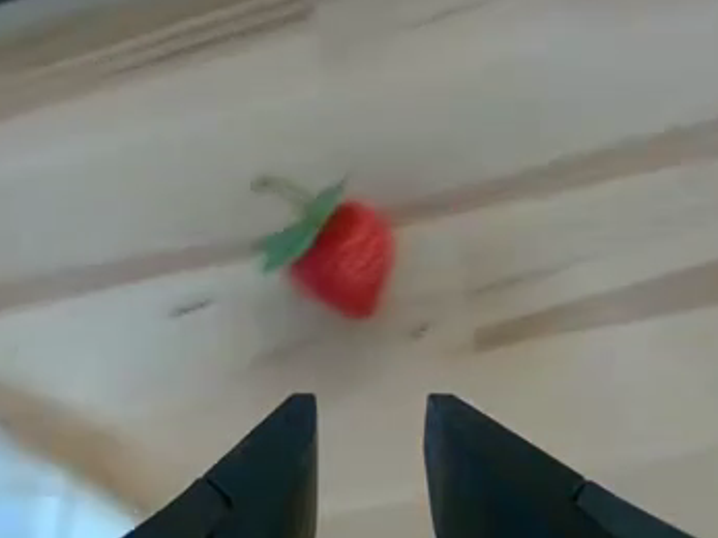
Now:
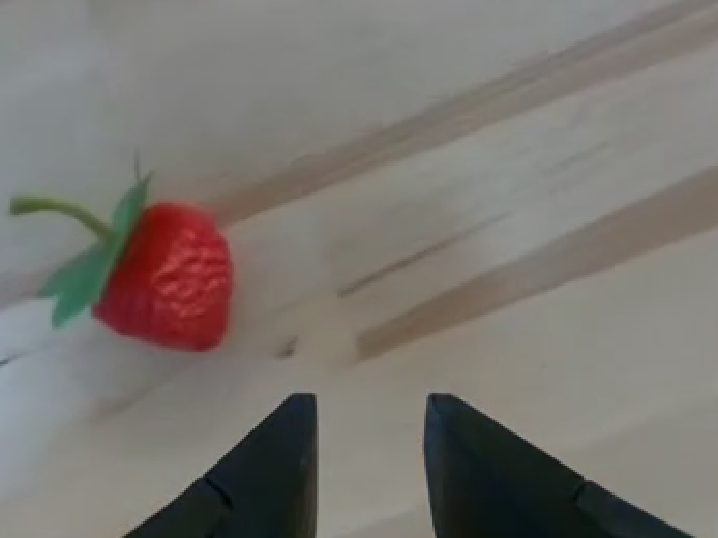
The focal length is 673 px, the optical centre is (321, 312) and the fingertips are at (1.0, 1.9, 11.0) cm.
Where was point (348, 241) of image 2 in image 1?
[482, 253]
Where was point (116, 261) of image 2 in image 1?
[314, 235]
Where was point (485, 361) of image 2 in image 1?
[575, 371]
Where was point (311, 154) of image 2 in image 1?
[467, 183]
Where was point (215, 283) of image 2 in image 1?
[380, 264]
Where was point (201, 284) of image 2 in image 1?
[371, 262]
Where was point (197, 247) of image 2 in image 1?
[372, 235]
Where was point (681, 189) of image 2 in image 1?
out of view
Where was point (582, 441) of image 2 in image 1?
[642, 461]
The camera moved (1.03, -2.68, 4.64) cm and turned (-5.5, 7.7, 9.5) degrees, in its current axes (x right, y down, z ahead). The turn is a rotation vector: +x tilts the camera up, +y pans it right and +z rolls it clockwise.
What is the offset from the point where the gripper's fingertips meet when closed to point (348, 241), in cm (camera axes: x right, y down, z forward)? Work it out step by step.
Same point in image 1: (482, 253)
Lens distortion: small
Without the rotation = (482, 253) rotated by (5.5, -7.7, -9.5) degrees = (374, 171)
Disparity in y = 171 − 241 = -70 px
Pixels from centre = 171 − 312 = -141 px
Depth = (focal length × move down − pixels from centre × move ahead) ÷ disparity = (673 × (-2.68) − (-141) × 4.64) ÷ (-70) = (-1803.64 − (-654.24)) ÷ (-70) = -1149.4 ÷ (-70) = 16.4 cm
Right of the camera = (x − centre x) × depth ÷ focal length = (348 − 321) × 16.4 ÷ 673 = 0.7 cm
Down from the camera = (y − centre y) × depth ÷ focal length = (241 − 312) × 16.4 ÷ 673 = -1.7 cm
Offset = (right, down, depth) − fingertips = (0.7, -1.7, 16.4) − (1.0, 1.9, 11.0) = (-0.3, -3.6, 5.4) cm
Would closing now pinch that exact spot? no
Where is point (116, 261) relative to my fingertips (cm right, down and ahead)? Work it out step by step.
Same point in image 1: (314, 235)
Lens distortion: small
Without the rotation = (314, 235) rotated by (5.5, -7.7, -9.5) degrees = (204, 177)
Disparity in x = 204 − 116 = 88 px
Pixels from centre = 204 − 321 = -117 px
Depth = (focal length × move right − pixels from centre × move ahead) ÷ disparity = (673 × 1.03 − (-117) × 4.64) ÷ 88 = (693.19 − (-542.88)) ÷ 88 = 1236.07 ÷ 88 = 14.0 cm
Right of the camera = (x − centre x) × depth ÷ focal length = (116 − 321) × 14.0 ÷ 673 = -4.3 cm
Down from the camera = (y − centre y) × depth ÷ focal length = (261 − 312) × 14.0 ÷ 673 = -1.1 cm
Offset = (right, down, depth) − fingertips = (-4.3, -1.1, 14.0) − (1.0, 1.9, 11.0) = (-5.3, -3.0, 3.0) cm
Would closing now pinch that exact spot? no
